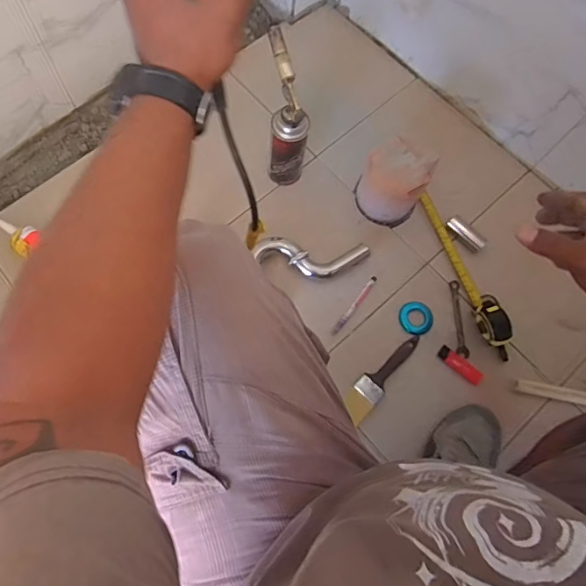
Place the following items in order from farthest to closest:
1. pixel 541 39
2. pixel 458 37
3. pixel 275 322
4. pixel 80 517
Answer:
pixel 458 37 → pixel 541 39 → pixel 275 322 → pixel 80 517

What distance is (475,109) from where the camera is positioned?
104.6 centimetres

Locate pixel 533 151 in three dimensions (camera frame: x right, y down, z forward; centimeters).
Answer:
(46.8, -27.9, 100.7)

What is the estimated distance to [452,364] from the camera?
35.70 inches

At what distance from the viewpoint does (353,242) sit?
0.966 m

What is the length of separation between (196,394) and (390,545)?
0.578 feet

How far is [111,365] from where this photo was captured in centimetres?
27.8

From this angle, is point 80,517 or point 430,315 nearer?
point 80,517

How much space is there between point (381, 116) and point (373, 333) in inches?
18.09

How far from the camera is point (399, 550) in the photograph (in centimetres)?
30.3

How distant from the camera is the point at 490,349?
91.6 cm

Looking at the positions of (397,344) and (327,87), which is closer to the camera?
(397,344)

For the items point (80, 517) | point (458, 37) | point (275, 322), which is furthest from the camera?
point (458, 37)

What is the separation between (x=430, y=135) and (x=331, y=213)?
298 millimetres

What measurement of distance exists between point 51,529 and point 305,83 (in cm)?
98.9

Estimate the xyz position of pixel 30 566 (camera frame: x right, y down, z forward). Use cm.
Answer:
(-9.4, 9.7, 18.2)

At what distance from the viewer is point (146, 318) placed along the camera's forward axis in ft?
0.981

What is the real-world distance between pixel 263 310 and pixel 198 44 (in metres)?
0.222

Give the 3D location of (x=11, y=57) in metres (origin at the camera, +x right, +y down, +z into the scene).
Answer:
(-0.474, -0.397, 0.797)

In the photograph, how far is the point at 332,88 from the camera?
1.035 meters

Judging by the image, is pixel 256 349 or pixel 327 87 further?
pixel 327 87

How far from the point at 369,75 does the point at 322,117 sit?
0.155 meters

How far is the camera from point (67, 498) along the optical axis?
20.7 centimetres
